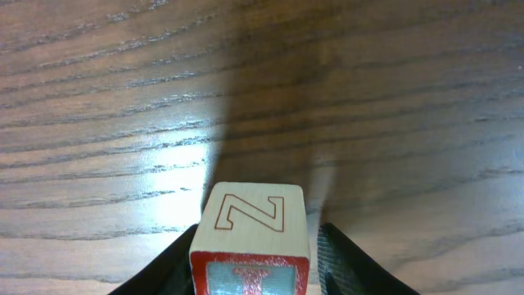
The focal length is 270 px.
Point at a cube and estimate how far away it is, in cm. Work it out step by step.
Pixel: (250, 246)
Edge pixels: (193, 238), (308, 238)
Size in pixels = 308 - 193 = 115 px
Real size: about 2.9 cm
Distance = focal length * real size / size in pixels = 270 * 2.9 / 115 = 6.8 cm
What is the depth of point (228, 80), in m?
0.074
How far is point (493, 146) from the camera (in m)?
0.077
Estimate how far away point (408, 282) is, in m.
0.104
